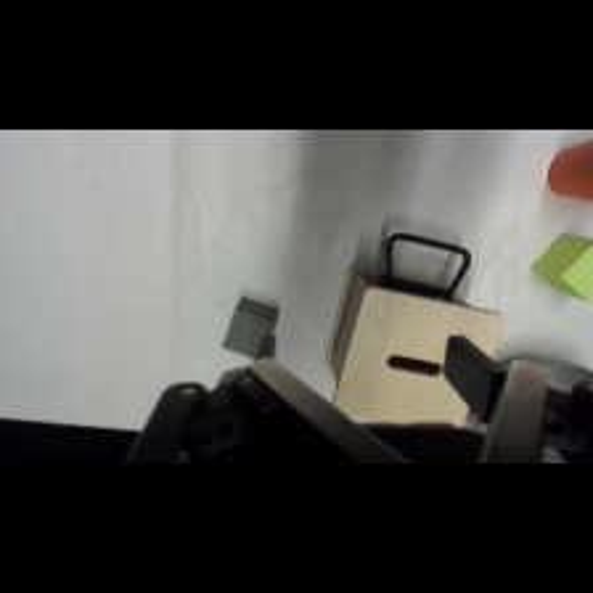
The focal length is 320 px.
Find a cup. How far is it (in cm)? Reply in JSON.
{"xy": [575, 170], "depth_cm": 36.1}
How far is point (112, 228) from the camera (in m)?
0.423
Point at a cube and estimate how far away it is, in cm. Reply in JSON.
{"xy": [250, 326], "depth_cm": 40.3}
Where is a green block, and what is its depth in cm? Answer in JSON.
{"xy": [570, 266], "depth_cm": 38.2}
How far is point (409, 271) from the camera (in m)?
0.438
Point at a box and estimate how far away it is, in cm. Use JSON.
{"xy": [403, 348], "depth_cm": 34.9}
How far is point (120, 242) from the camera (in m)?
0.428
